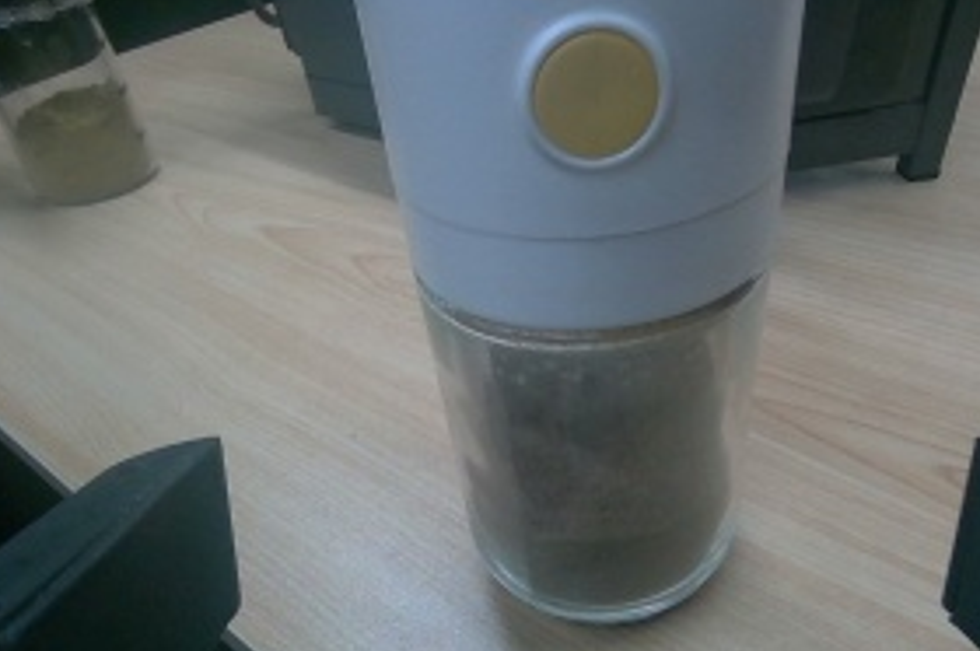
Of two statements, 'the shaker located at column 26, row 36 is left of the centre' and 'the shaker is right of the centre', which is true, the first or the second? Answer: the first
After turning this image a quarter turn counterclockwise, is the round yellow button located at column 593, row 99 below or above the shaker? Answer: above
